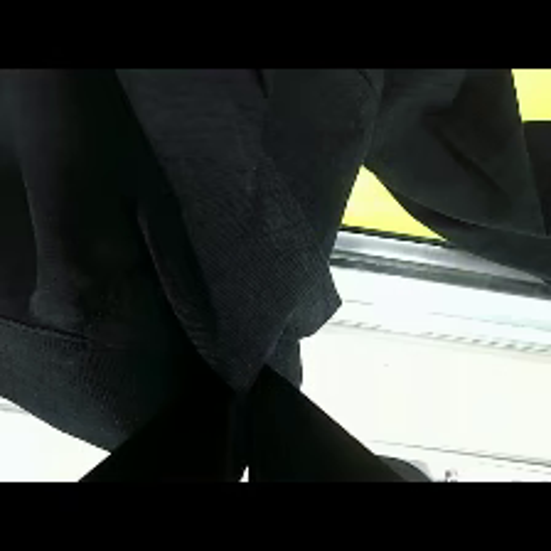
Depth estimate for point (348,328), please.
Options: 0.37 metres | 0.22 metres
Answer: 0.37 metres
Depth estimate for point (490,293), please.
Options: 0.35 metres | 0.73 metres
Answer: 0.35 metres
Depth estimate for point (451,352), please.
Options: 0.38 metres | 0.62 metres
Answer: 0.38 metres
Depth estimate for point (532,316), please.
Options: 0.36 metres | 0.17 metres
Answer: 0.36 metres
